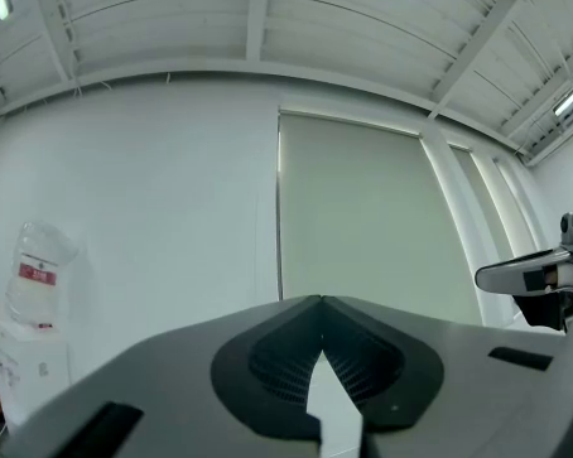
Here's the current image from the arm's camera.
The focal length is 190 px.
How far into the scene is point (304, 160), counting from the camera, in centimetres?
126.2 centimetres
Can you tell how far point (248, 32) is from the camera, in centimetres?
91.5 centimetres
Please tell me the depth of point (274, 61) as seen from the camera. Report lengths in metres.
1.165 metres
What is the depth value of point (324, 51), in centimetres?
111.8 centimetres
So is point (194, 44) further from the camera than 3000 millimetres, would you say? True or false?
false
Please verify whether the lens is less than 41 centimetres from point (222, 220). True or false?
false
